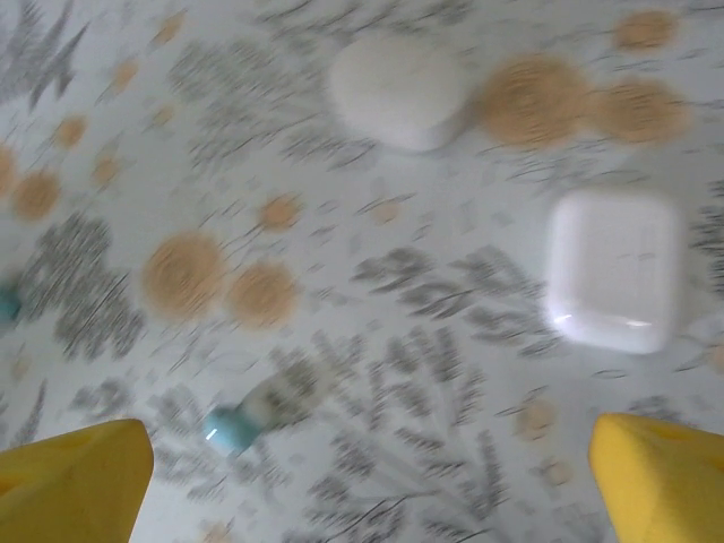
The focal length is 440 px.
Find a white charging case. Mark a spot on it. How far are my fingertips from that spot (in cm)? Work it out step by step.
Where the fingertips would meet: pixel (370, 439), depth ≈ 9.3 cm
White charging case: pixel (617, 238), depth ≈ 14.8 cm
Ahead = object depth - fingertip depth = 14.8 - 9.3 = 5.5 cm
Right of the fingertips ≈ 8.4 cm
Down from the fingertips ≈ -4.7 cm
Straight-line distance = √(ahead² + right² + down²) = √(5.5² + 8.4² + (-4.7)²) = 11.1 cm
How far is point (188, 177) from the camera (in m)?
0.217
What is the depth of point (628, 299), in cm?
14.3
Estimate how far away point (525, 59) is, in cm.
19.4
